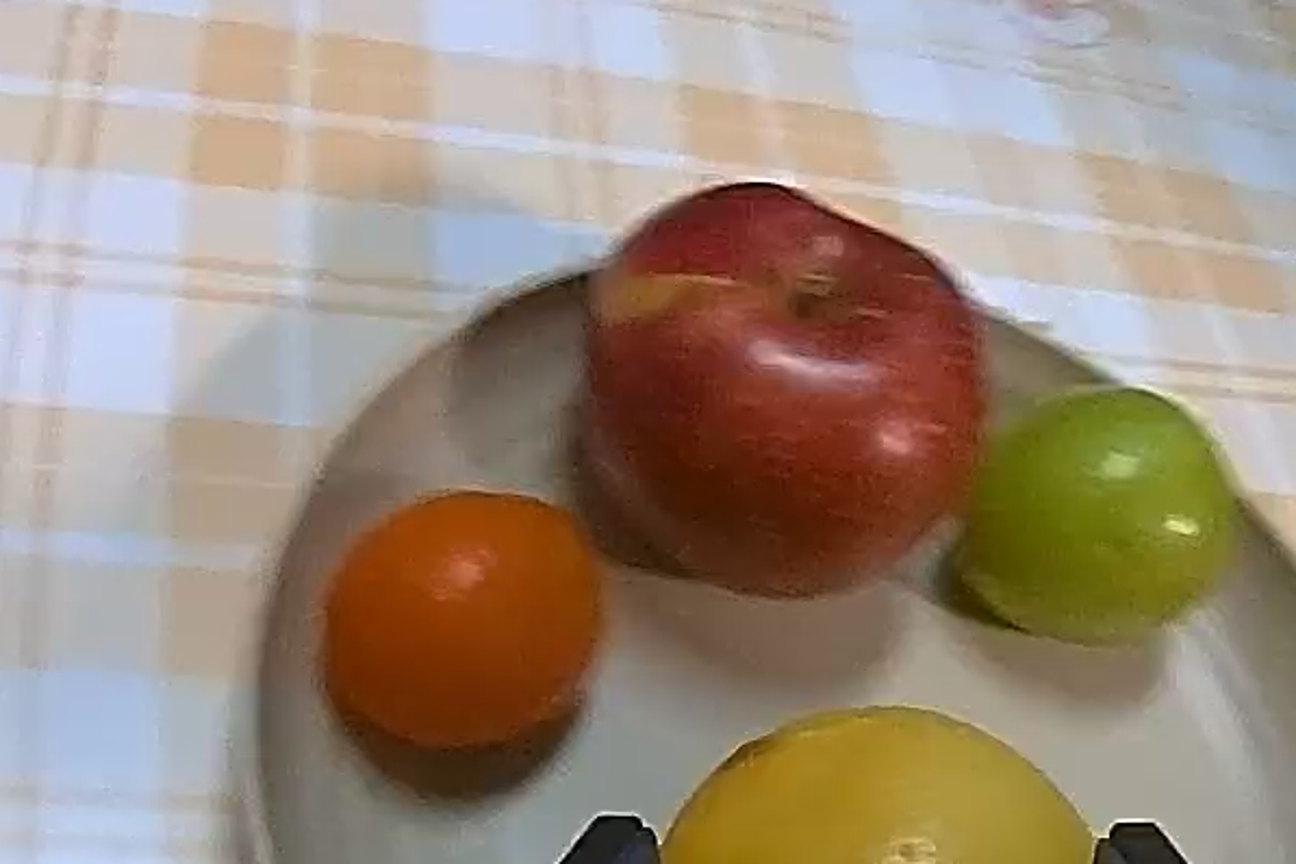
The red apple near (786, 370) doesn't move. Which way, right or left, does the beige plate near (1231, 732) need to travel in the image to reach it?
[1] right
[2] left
2

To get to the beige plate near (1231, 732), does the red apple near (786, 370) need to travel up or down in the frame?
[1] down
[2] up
1

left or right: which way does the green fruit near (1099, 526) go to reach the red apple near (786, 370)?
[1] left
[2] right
1

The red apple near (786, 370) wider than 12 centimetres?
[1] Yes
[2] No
2

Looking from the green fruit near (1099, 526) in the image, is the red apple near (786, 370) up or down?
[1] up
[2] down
1

